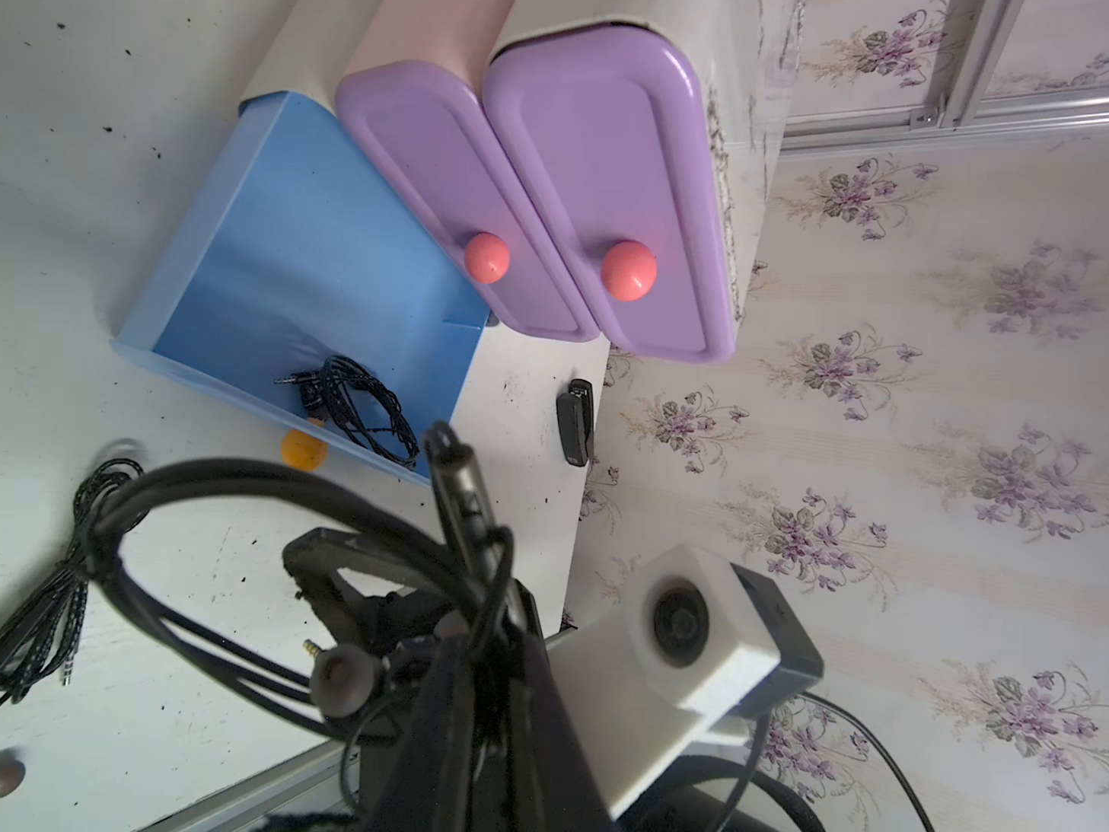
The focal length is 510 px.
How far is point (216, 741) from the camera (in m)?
0.29
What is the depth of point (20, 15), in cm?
19.2
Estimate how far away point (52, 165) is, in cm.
20.4
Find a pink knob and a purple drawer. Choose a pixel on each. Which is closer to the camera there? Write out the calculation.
Pink knob: pixel (631, 266), depth ≈ 21.8 cm
Purple drawer: pixel (595, 103), depth ≈ 16.5 cm
Comparison: 16.5 < 21.8
Answer: purple drawer
